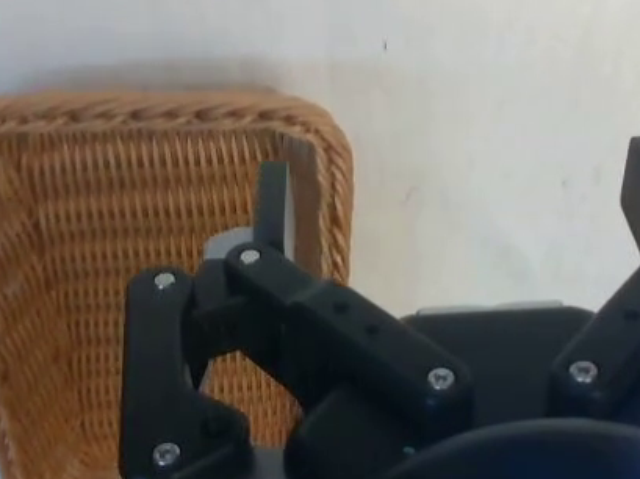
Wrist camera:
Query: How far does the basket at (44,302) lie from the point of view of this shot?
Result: 20.0 in
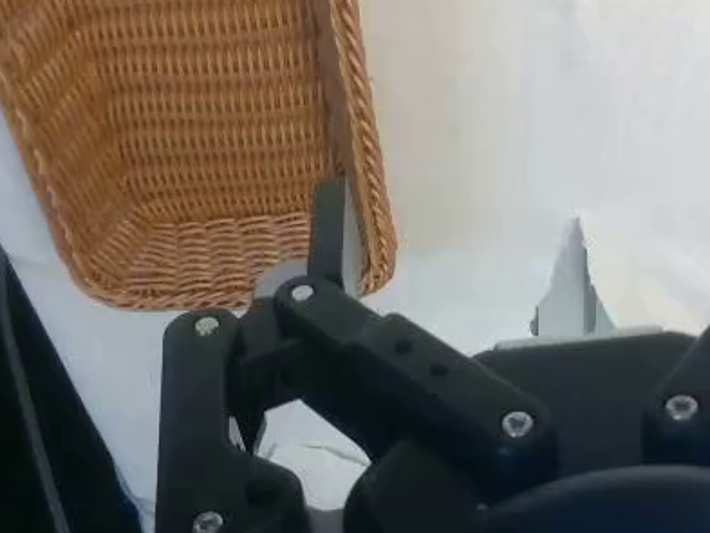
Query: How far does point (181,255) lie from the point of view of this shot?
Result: 26.8 in
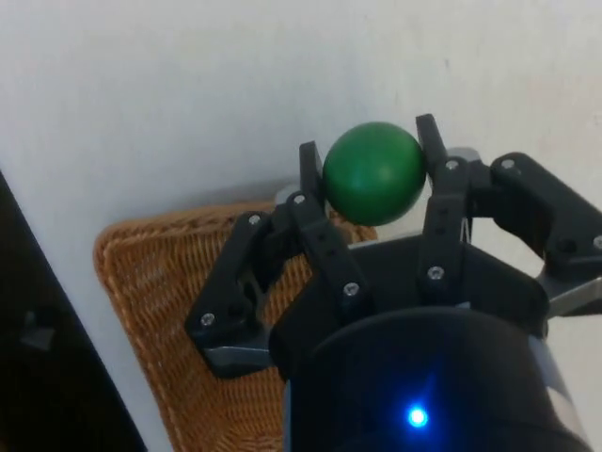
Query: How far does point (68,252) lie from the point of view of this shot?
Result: 18.2 in
